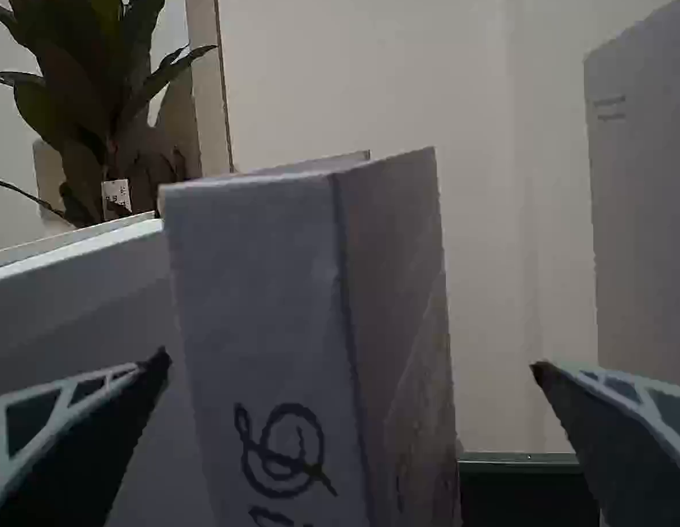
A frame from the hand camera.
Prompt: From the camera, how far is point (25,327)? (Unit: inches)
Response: 5.2

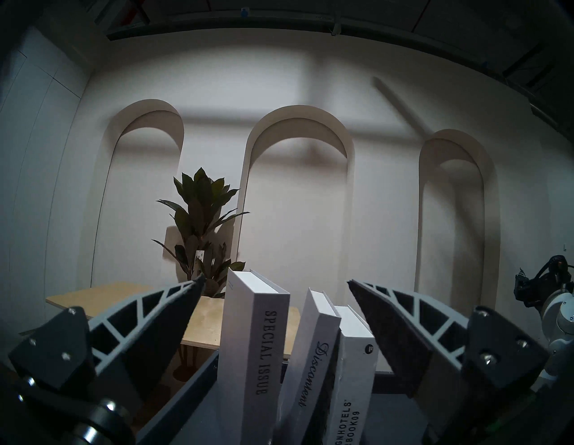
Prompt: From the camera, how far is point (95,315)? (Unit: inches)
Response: 29.6

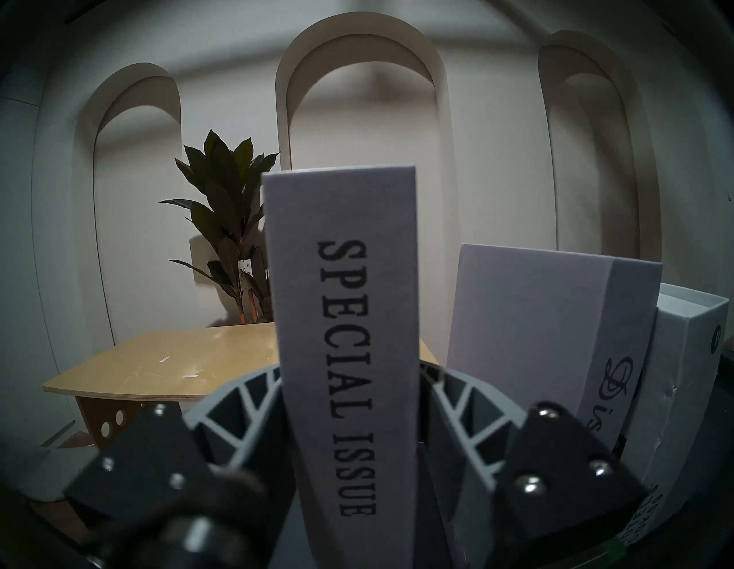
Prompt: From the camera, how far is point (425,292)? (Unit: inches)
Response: 59.2

